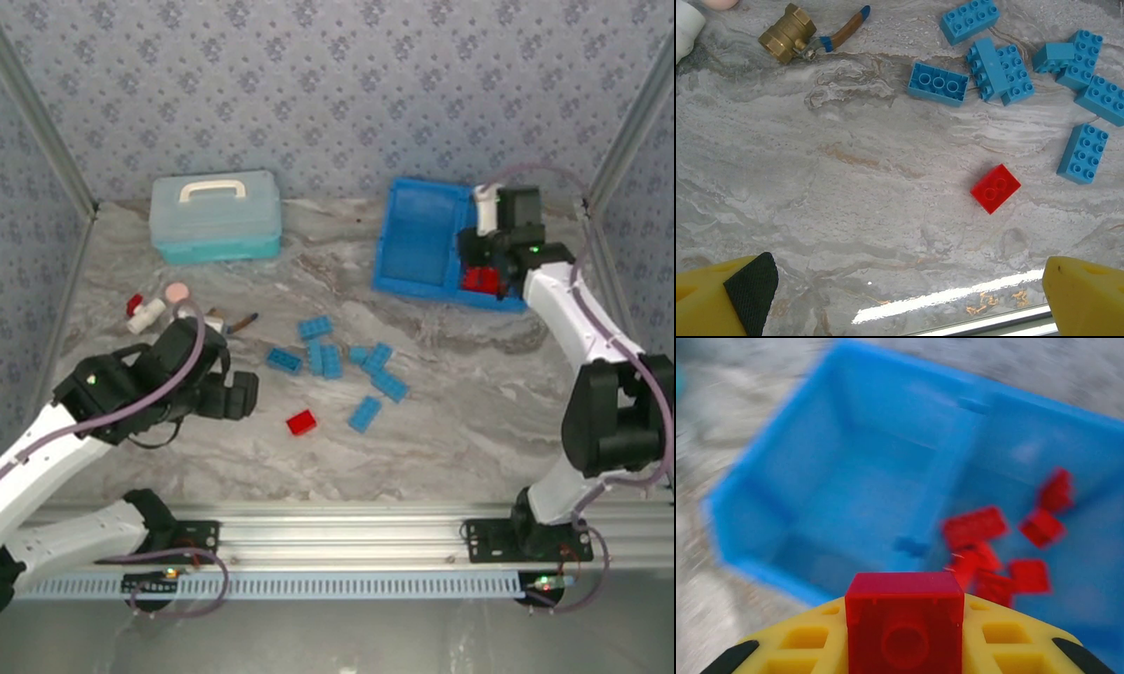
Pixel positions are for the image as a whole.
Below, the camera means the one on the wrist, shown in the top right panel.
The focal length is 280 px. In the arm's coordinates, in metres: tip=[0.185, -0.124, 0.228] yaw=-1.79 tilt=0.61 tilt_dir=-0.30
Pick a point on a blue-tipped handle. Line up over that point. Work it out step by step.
Blue-tipped handle: pixel (845, 33)
Going straight down, the gripper lands at: (896, 230)
Error right in the picture ≈ -0.060 m
Error up in the picture ≈ 0.224 m
Picture right, in the arm's axes = (cos(yaw), sin(yaw)) = (cos(-1.79), sin(-1.79)) = (-0.217, -0.976)
Picture up, in the arm's axes = (-sin(yaw), cos(yaw)) = (0.976, -0.217)
Move = error right × picture right + error up × picture up = -0.060 × (-0.217, -0.976) + 0.224 × (0.976, -0.217) = (0.232, 0.010) m
Target = tip + move = (0.185, -0.124) + (0.232, 0.010) = (0.417, -0.114) m
Distance to move = √(0.232² + 0.010²) = 0.232 m
Lined up to begin with (within 0.02 m)? 0.232 ≥ 0.02, so no
